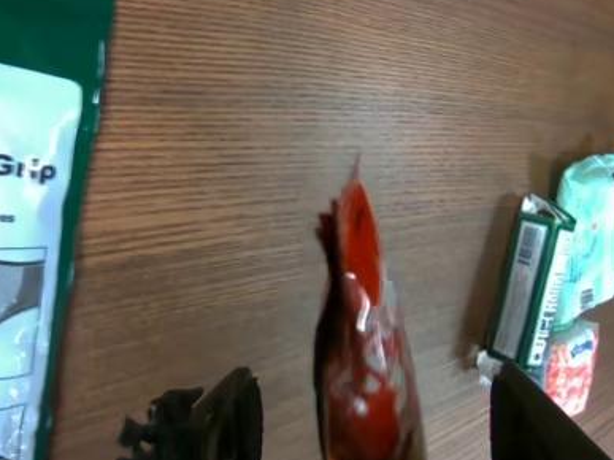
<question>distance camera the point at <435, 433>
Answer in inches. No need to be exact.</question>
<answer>The camera is 12in from the point at <435, 433>.</answer>
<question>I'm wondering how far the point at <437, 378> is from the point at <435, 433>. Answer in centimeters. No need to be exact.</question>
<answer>Somewhere around 4cm.</answer>
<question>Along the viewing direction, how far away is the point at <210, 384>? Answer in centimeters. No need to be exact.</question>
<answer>22cm.</answer>
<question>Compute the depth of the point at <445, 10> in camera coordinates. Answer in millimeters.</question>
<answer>It's roughly 234mm from the lens.</answer>
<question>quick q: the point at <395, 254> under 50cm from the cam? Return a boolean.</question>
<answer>True</answer>
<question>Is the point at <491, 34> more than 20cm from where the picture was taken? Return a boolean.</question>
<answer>True</answer>
